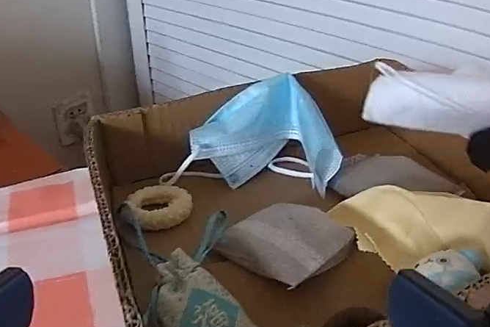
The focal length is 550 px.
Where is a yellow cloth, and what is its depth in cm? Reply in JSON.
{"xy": [402, 225], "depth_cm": 31.6}
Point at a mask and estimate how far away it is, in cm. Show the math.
Location: (243, 136)
Edge pixels: (251, 177), (259, 81)
Size in pixels = √((259 − 251)² + (177 − 81)²) = 96 px
Physical size ≈ 7.0 cm
Depth = focal length × physical size / size in pixels = 550 × 7.0 / 96 = 40.1 cm
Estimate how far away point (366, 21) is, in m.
0.62
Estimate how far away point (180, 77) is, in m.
0.98
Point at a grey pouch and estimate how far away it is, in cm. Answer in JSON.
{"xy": [284, 242], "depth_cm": 30.0}
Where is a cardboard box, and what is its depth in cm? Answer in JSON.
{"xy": [137, 145], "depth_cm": 40.2}
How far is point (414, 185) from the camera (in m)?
0.35
